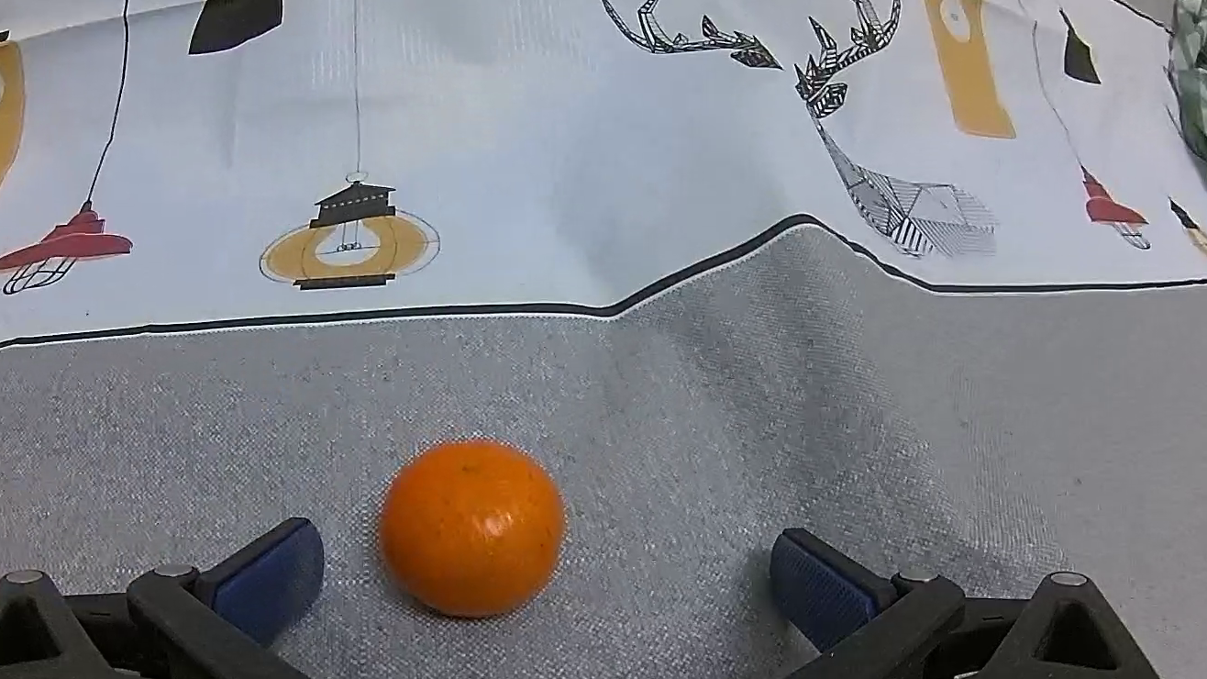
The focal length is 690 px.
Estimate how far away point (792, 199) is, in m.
0.22
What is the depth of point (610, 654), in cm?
12.8
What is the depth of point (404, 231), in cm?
24.9
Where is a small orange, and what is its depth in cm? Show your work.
Pixel: (470, 516)
Opposite edges: (381, 528), (563, 528)
Size in the image = 563 - 381 = 182 px
Physical size ≈ 3.6 cm
Distance from the camera = focal length · physical size / size in the image = 690 · 3.6 / 182 = 13.6 cm
